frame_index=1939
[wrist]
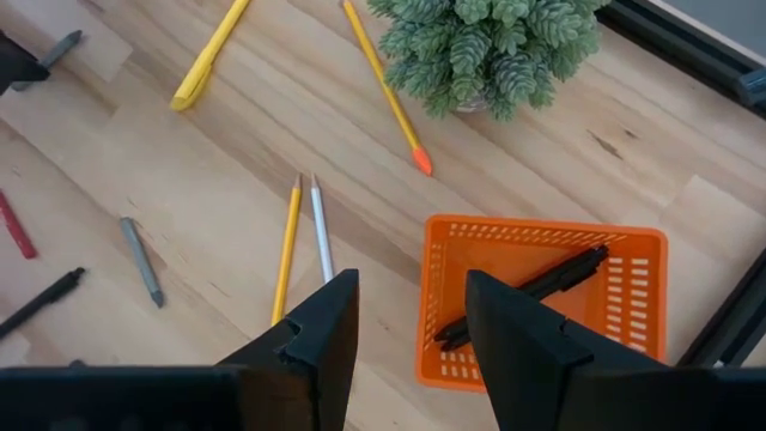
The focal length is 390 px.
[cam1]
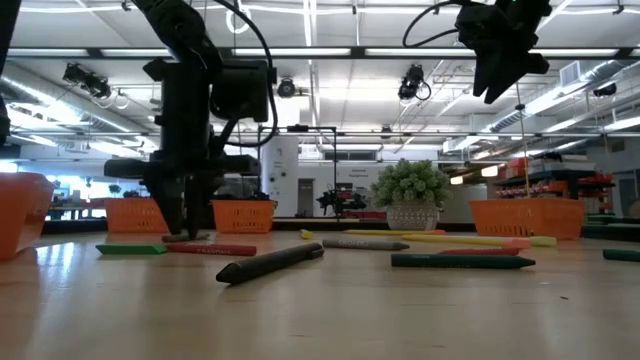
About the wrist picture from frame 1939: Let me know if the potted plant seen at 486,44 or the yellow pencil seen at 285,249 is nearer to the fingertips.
The potted plant.
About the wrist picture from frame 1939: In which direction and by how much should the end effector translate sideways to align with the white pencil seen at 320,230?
6.1 cm left.
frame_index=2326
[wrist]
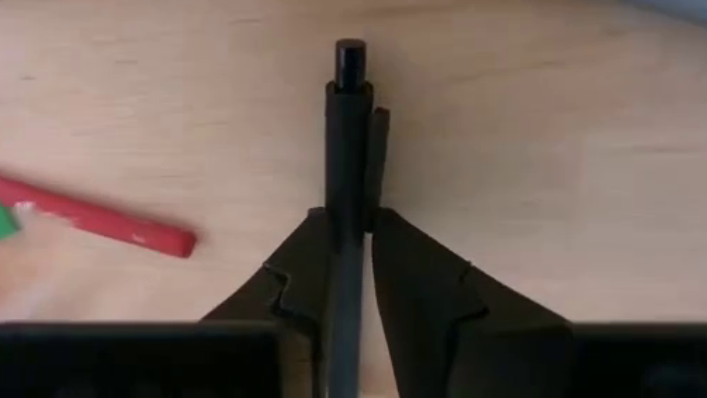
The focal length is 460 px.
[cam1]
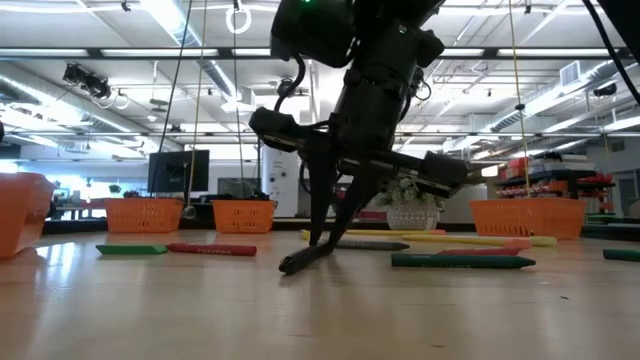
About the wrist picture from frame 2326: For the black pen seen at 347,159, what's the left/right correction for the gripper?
0.3 cm left.
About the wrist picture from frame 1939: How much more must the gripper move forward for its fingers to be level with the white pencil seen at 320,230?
20.6 cm.
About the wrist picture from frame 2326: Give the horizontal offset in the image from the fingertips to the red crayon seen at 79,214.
8.4 cm left.
